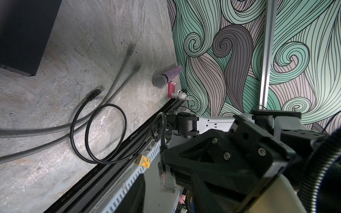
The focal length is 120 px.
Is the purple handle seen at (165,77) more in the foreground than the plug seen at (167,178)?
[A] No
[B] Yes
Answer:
A
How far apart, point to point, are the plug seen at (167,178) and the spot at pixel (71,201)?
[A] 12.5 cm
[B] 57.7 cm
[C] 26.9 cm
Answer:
C
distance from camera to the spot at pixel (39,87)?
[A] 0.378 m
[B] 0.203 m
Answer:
B
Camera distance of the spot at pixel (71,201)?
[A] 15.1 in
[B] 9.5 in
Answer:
B
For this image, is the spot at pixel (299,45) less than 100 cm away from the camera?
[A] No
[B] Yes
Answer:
B
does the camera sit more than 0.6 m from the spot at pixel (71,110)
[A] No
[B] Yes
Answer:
A
